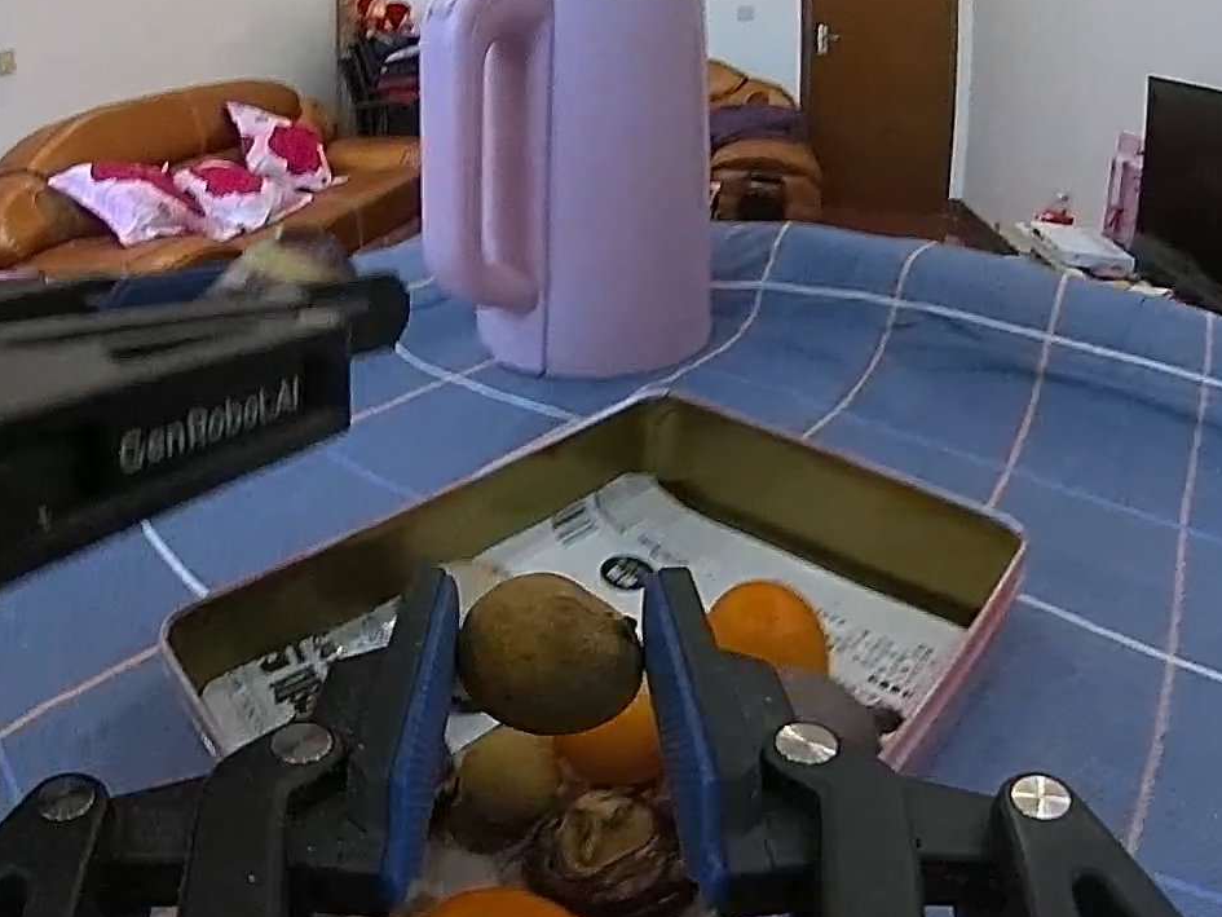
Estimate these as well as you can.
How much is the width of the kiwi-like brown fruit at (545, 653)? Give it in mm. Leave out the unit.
27

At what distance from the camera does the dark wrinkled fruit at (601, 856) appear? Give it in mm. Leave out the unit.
145

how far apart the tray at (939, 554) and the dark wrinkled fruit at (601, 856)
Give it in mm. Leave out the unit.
144

